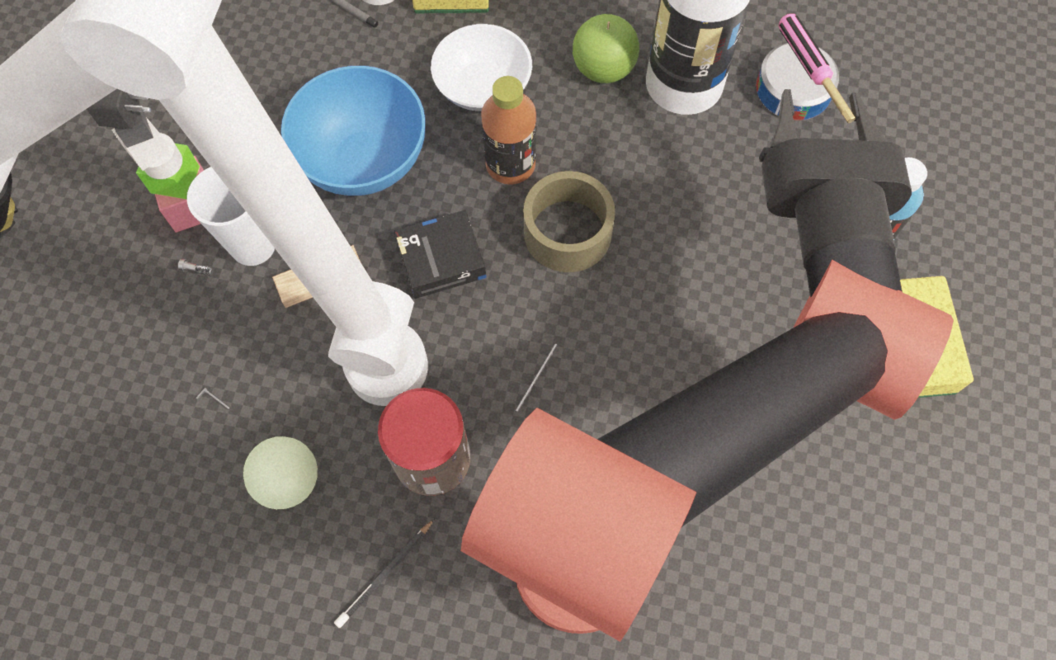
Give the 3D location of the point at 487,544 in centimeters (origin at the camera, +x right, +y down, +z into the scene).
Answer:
(-2.1, 11.3, 50.8)

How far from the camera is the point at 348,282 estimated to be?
75.3 cm

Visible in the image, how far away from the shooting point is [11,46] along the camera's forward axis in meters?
1.123

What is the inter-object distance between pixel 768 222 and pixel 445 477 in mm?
443

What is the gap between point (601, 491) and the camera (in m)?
0.497

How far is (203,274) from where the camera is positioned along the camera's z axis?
1.013 meters

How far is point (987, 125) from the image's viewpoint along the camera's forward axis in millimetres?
1075

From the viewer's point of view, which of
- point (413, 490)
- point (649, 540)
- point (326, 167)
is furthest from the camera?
point (326, 167)

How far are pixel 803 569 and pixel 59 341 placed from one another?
0.767 meters

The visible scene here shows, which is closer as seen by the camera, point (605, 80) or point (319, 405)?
point (319, 405)

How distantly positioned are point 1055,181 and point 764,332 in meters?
0.374

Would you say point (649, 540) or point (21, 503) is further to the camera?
point (21, 503)

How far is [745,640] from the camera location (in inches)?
34.40

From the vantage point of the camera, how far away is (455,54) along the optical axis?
109.7cm

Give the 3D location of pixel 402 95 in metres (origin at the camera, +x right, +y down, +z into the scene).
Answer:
(-0.136, -0.253, 1.044)

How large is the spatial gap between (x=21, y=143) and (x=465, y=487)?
0.487 meters

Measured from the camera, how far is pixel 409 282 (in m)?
1.003
